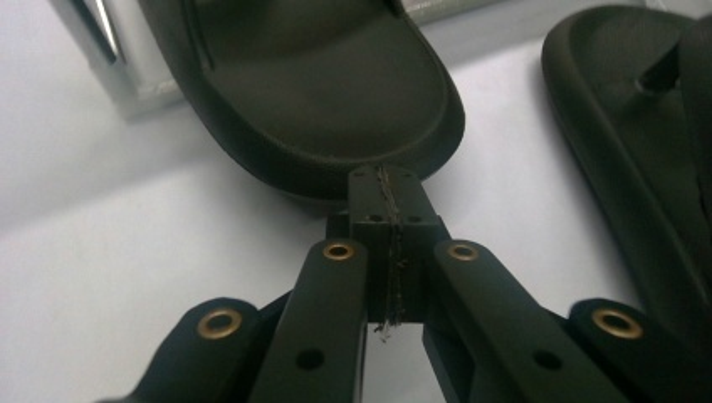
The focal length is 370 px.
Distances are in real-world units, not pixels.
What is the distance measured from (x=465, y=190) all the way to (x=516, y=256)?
0.105 feet

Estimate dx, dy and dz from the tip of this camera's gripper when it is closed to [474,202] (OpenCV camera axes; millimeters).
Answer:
(37, -2, 34)

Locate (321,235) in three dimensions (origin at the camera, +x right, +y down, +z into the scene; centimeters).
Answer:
(-1.3, 1.3, 13.5)

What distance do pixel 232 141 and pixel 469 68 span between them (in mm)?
137

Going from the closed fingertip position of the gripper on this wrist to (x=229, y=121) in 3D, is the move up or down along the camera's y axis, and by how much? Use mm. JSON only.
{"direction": "up", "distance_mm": 26}

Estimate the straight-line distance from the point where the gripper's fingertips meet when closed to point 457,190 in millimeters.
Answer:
49

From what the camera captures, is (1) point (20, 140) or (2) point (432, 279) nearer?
(2) point (432, 279)

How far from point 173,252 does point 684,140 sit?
0.196 meters

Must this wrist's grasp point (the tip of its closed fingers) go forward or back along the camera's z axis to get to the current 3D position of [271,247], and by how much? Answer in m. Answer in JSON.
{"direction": "forward", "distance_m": 0.020}

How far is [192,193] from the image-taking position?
0.142m

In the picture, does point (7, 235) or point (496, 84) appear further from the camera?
point (496, 84)

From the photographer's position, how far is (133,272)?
125mm

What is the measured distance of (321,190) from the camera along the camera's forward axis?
10.7 centimetres

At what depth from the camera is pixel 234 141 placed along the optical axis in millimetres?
109

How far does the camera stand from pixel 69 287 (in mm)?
121

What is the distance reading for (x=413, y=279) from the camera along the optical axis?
3.29 inches

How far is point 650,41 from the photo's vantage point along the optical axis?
0.175m

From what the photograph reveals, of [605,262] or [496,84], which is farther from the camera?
[496,84]

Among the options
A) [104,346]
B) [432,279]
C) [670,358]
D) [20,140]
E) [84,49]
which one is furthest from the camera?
[20,140]

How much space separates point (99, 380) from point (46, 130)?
11.4 centimetres

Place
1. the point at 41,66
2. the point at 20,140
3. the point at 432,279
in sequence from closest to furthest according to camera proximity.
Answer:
the point at 432,279, the point at 20,140, the point at 41,66

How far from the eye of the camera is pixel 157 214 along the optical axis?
0.137 metres

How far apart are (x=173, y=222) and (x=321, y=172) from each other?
0.218 feet

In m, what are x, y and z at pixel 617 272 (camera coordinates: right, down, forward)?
(0.096, 0.026, 0.132)

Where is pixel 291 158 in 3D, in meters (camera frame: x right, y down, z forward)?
(-0.019, -0.013, 0.106)

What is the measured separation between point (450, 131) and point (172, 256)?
10.8 centimetres

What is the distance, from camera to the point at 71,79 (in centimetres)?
17.4
